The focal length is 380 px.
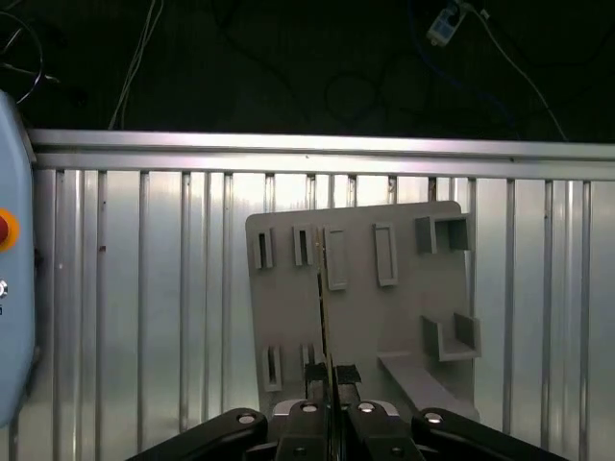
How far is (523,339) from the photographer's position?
37.6 centimetres

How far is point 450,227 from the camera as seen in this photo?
36.2 cm

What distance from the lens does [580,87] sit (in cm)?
125.2

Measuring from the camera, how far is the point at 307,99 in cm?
119.3

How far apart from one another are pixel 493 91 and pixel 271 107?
725 millimetres

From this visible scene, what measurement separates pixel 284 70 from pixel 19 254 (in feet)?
3.407

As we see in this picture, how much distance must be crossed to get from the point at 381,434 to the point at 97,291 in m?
0.343

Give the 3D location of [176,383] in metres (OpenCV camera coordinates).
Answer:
(-0.126, 0.143, 0.362)

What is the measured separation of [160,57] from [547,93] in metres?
1.259

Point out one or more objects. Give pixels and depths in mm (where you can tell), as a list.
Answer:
- hairline [322, 318]
- plate [288, 318]: 359 mm

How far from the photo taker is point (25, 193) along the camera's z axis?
320mm

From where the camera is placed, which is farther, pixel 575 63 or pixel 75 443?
pixel 575 63

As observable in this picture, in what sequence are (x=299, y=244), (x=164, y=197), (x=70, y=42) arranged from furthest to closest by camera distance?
(x=70, y=42), (x=164, y=197), (x=299, y=244)

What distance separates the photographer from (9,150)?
318mm

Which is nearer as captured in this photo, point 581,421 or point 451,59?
point 581,421

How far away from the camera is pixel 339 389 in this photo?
134 millimetres

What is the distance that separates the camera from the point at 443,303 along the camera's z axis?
1.198 feet

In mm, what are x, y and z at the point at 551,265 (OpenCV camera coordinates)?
(245, 30, 378)
